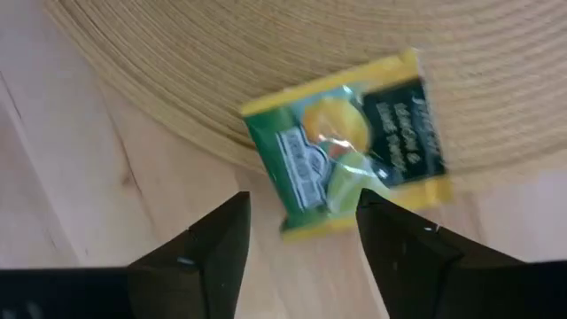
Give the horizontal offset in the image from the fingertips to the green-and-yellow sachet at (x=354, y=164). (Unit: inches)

0.8 in right

